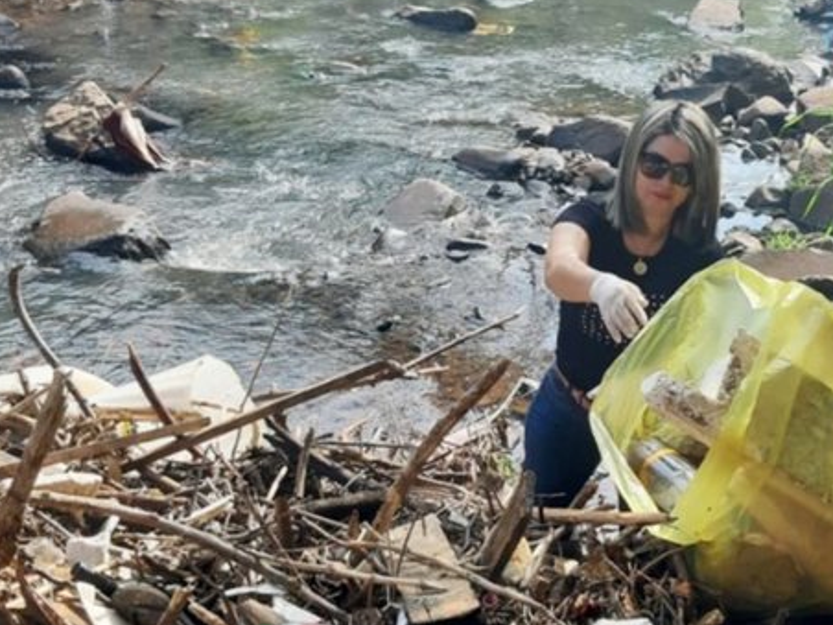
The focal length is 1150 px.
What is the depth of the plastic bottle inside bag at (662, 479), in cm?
288.5
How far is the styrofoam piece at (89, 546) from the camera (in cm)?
259.0
